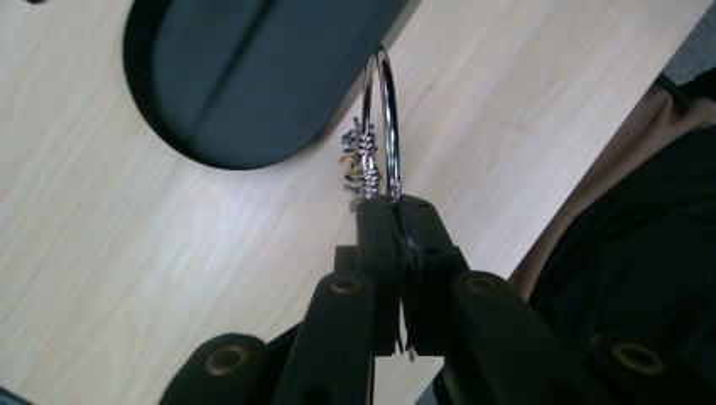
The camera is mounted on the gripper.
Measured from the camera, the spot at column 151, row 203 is 294 millimeters away.
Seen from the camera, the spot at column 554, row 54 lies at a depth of 295 millimeters.
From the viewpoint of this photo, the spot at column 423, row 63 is 291 millimeters away.
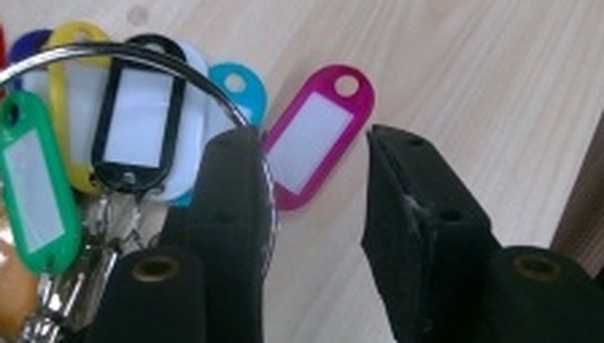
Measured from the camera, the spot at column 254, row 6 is 182 millimeters away.
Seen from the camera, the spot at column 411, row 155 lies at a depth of 97 millimeters.
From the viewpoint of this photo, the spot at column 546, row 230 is 200 millimeters away.
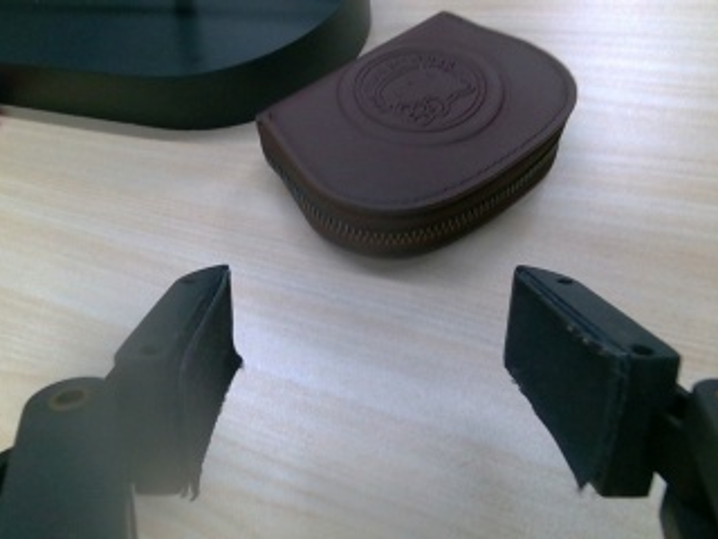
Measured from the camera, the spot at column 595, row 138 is 195 millimeters away.
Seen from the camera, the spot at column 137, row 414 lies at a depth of 68 millimeters.
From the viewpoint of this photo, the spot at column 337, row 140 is 168 millimeters away.
